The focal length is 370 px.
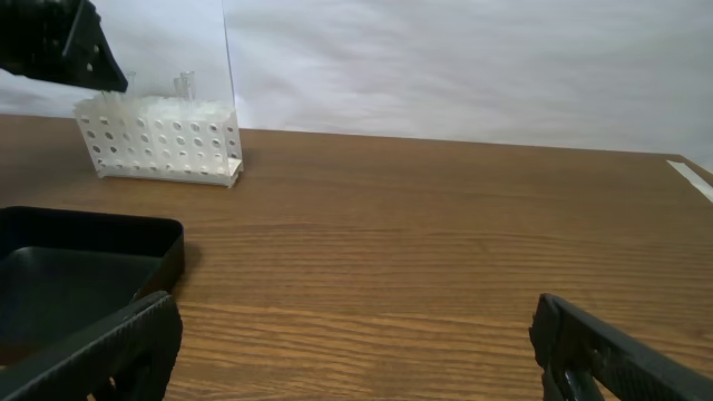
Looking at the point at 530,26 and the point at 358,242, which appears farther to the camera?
the point at 530,26

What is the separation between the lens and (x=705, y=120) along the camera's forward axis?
59.1 cm

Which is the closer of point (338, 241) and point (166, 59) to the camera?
point (338, 241)

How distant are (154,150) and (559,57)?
583mm

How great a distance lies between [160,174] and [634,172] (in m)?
0.69

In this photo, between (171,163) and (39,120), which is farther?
(39,120)

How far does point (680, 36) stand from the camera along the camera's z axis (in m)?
0.52

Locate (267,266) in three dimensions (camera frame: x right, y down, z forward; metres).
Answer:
(-0.083, 0.060, 0.348)

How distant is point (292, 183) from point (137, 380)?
1.318 ft

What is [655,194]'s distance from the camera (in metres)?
0.51

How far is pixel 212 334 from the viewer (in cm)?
28.1

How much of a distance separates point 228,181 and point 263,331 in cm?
23.3

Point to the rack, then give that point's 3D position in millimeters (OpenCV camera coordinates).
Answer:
(162,140), at (-233, -77, 439)

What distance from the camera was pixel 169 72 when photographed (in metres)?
0.57

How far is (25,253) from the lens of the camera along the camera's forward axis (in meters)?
0.34

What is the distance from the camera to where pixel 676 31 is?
0.52 m

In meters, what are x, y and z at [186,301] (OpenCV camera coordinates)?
(-0.142, 0.082, 0.308)

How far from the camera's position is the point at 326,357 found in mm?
271
